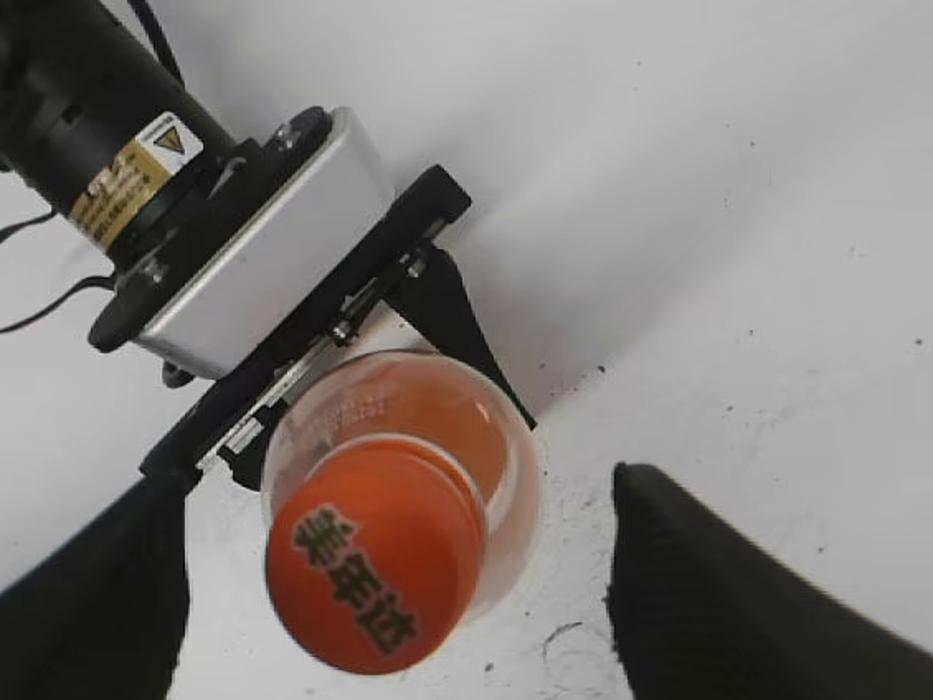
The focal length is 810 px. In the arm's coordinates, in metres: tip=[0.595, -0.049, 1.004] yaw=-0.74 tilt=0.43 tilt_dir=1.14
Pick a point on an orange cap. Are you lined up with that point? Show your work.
Orange cap: at (377, 543)
Where the gripper would land: (400, 535)
Offset right in the image ≈ -0.002 m
Offset up in the image ≈ 0.001 m
Image right, in the arm's axes = (cos(yaw), sin(yaw)) = (cos(-0.74), sin(-0.74)) = (0.738, -0.674)
Image up, in the arm's axes = (-sin(yaw), cos(yaw)) = (0.674, 0.738)
Move = offset right × image right + offset up × image up = -0.002 × (0.738, -0.674) + 0.001 × (0.674, 0.738) = (-0.001, 0.002) m
New position = tip + move = (0.595, -0.049) + (-0.001, 0.002) = (0.594, -0.047) m
Length of the move = √((-0.001)² + 0.002²) = 0.002 m
Lined up (within 0.02 m)? 0.002 < 0.02, so yes
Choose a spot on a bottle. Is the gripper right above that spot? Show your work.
Bottle: at (402, 477)
Where the gripper would land: (400, 535)
Offset right in the image ≈ 0.001 m
Offset up in the image ≈ 0.009 m
Image right, in the arm's axes = (cos(yaw), sin(yaw)) = (cos(-0.74), sin(-0.74)) = (0.738, -0.674)
Image up, in the arm's axes = (-sin(yaw), cos(yaw)) = (0.674, 0.738)
Move = offset right × image right + offset up × image up = 0.001 × (0.738, -0.674) + 0.009 × (0.674, 0.738) = (0.007, 0.006) m
New position = tip + move = (0.595, -0.049) + (0.007, 0.006) = (0.602, -0.043) m
Length of the move = √(0.007² + 0.006²) = 0.009 m
Lined up (within 0.02 m)? 0.009 < 0.02, so yes
